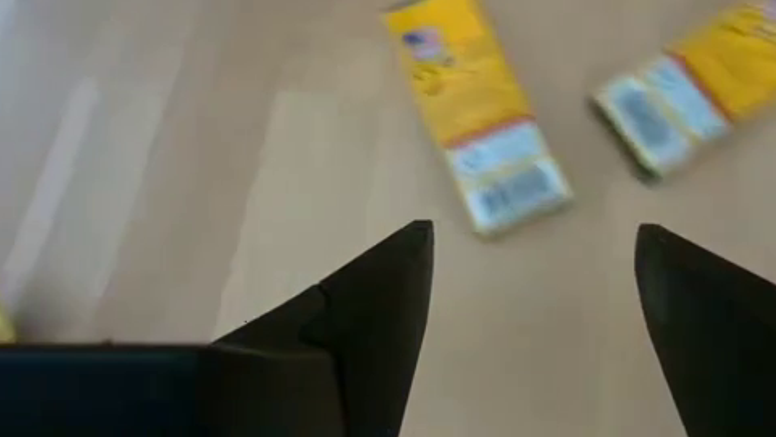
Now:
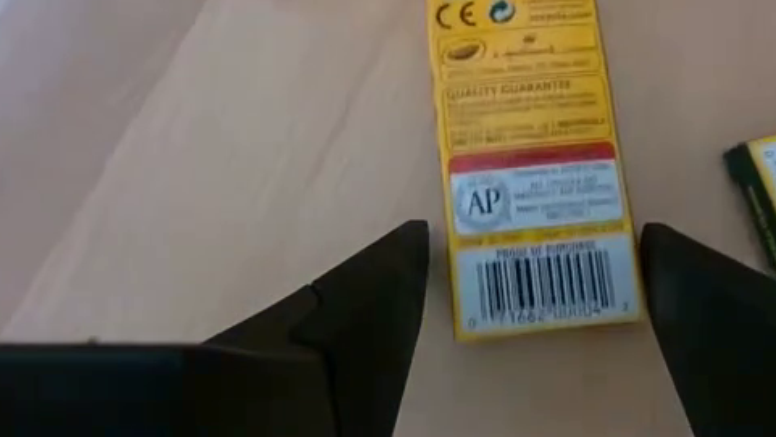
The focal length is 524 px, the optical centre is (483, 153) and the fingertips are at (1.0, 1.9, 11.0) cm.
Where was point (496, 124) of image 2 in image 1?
[463, 121]
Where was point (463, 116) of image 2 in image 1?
[443, 121]
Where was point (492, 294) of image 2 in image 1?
[487, 205]
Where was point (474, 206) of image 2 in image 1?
[465, 165]
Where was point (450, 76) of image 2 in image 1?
[430, 104]
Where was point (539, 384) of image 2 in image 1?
[529, 255]
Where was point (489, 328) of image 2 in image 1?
[491, 222]
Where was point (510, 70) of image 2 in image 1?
[462, 92]
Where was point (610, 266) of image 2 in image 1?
[547, 176]
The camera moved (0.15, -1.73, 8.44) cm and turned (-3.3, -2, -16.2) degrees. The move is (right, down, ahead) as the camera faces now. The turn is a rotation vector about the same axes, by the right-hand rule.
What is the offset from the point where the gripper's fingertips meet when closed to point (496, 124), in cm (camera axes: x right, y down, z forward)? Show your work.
In image 1: (463, 121)
Lens distortion: small
Without the rotation = (463, 121) rotated by (3.3, 2, 16.2) degrees = (495, 89)
Shift in y = 89 − 124 = -35 px
Pixels from centre = 89 − 153 = -64 px
Depth = (focal length × move down − pixels from centre × move ahead) / shift = (524 × (-1.73) − (-64) × 8.44) / (-35) = (-906.52 − (-540.16)) / (-35) = -366.36 / (-35) = 10.5 cm
Right of the camera = (x − centre x) × depth / focal length = (496 − 483) × 10.5 / 524 = 0.3 cm
Down from the camera = (y − centre y) × depth / focal length = (124 − 153) × 10.5 / 524 = -0.6 cm
Offset = (right, down, depth) − fingertips = (0.3, -0.6, 10.5) − (1.0, 1.9, 11.0) = (-0.7, -2.5, -0.5) cm
Would closing now pinch that exact spot? no
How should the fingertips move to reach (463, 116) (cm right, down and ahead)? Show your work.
In image 1: (443, 121)
Lens distortion: small
Without the rotation = (443, 121) rotated by (3.3, 2, 16.2) degrees = (476, 84)
Shift in y = 84 − 116 = -32 px
Pixels from centre = 84 − 153 = -69 px
Depth = (focal length × move down − pixels from centre × move ahead) / shift = (524 × (-1.73) − (-69) × 8.44) / (-32) = (-906.52 − (-582.36)) / (-32) = -324.16 / (-32) = 10.1 cm
Right of the camera = (x − centre x) × depth / focal length = (463 − 483) × 10.1 / 524 = -0.4 cm
Down from the camera = (y − centre y) × depth / focal length = (116 − 153) × 10.1 / 524 = -0.7 cm
Offset = (right, down, depth) − fingertips = (-0.4, -0.7, 10.1) − (1.0, 1.9, 11.0) = (-1.4, -2.6, -0.9) cm
Would closing now pinch that exact spot? no
